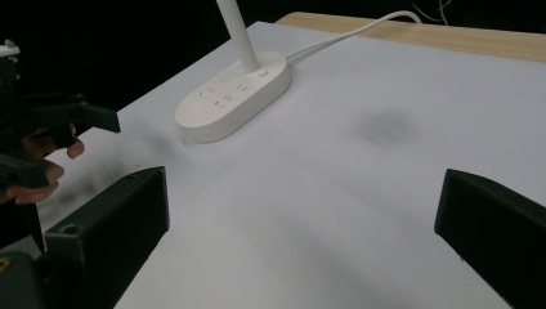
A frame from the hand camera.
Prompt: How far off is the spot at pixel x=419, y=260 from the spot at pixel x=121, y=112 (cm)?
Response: ~52.0 cm

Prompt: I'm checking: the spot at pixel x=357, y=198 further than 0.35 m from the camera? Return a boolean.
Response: false

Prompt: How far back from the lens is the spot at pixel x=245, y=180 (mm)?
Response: ~302 mm

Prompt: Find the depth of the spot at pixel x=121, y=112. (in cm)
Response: ~51.5 cm

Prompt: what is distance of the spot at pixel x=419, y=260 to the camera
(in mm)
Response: ~197 mm

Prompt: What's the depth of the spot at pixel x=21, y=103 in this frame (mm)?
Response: ~289 mm

